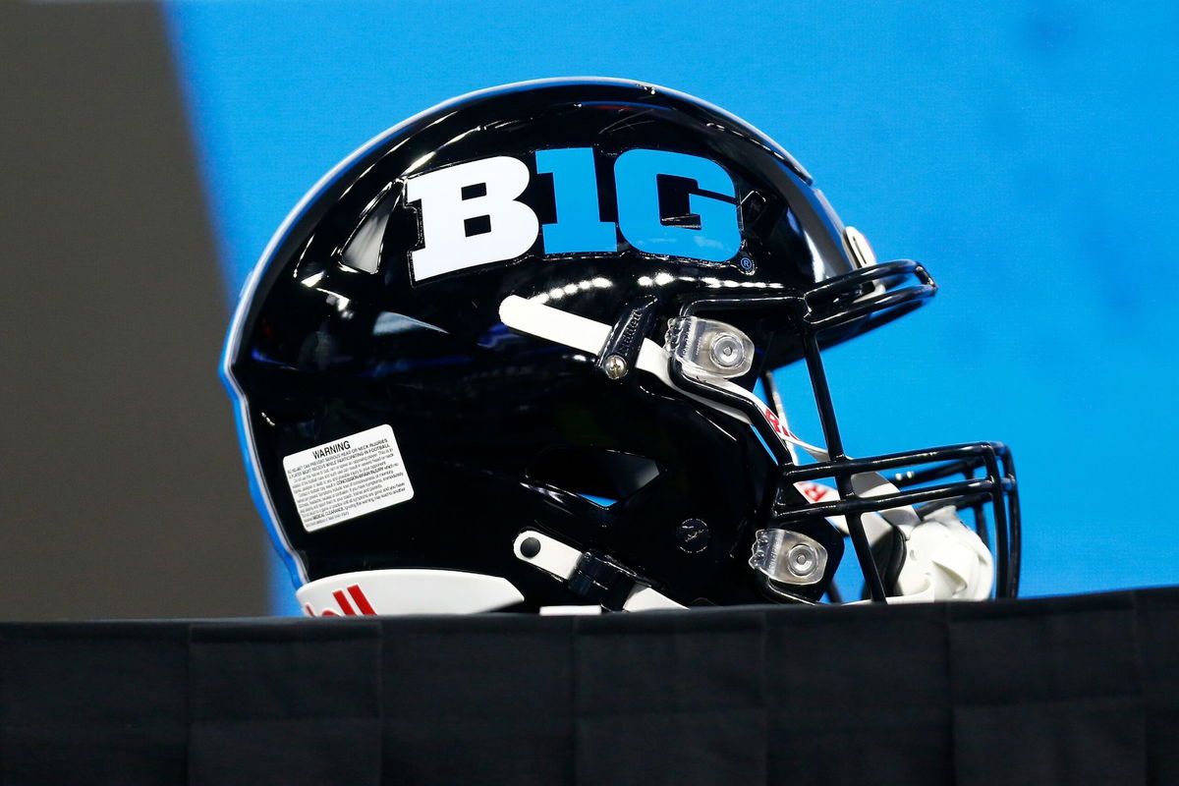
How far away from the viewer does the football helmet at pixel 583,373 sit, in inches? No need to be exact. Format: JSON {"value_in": 24}
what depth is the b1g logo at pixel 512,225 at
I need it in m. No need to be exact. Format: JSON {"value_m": 0.61}
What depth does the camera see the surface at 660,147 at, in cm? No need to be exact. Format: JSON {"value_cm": 63}
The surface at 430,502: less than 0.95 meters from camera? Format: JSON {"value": true}
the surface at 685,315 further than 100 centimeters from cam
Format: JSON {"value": false}
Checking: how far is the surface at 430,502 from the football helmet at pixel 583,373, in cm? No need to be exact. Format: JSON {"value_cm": 9}
